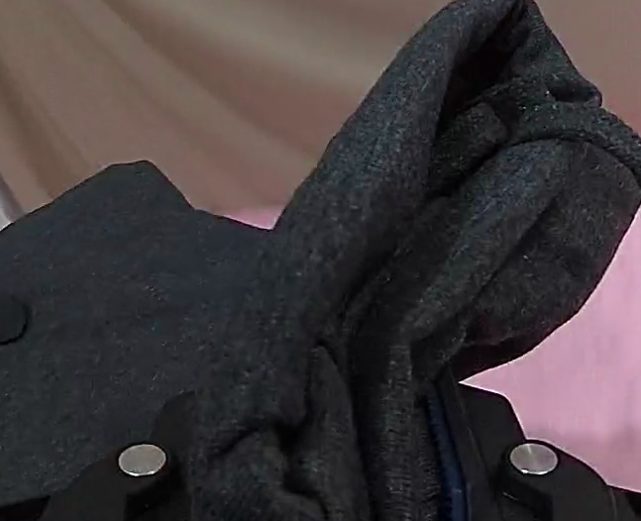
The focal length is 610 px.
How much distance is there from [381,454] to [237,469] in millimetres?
23

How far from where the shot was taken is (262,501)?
6.8 centimetres

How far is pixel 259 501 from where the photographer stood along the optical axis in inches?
2.68

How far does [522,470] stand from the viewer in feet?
0.25

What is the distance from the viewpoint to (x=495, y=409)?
0.311 ft

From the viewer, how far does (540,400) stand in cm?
45.6

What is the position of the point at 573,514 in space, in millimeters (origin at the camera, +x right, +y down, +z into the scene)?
(31, 33, 68)

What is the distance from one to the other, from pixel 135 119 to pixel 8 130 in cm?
28.5

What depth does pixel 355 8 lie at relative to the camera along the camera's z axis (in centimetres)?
55.7

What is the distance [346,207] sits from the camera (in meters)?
0.09

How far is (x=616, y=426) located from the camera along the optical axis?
0.40 meters

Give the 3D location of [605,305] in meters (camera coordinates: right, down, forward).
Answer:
(0.254, 0.046, 0.512)

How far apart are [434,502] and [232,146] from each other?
0.68 meters

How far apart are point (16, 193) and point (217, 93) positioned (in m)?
0.48

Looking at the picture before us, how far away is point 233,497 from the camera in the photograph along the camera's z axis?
6.9cm

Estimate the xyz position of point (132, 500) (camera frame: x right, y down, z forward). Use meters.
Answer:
(-0.024, 0.032, 0.074)
